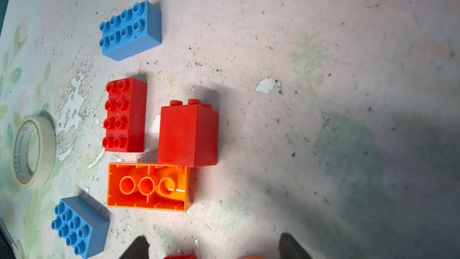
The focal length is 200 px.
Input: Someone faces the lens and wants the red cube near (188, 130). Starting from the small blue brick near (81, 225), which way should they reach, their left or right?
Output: left
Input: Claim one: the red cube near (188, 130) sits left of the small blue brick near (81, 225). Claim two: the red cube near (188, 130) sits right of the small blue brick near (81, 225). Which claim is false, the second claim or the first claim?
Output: the first claim
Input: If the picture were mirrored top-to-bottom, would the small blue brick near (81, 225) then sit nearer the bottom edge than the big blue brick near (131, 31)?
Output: no
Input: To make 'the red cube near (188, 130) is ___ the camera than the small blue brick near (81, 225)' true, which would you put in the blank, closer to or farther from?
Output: closer to
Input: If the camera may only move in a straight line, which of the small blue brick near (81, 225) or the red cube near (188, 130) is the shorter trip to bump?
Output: the red cube
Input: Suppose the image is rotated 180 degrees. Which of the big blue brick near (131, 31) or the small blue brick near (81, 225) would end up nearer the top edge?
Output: the small blue brick
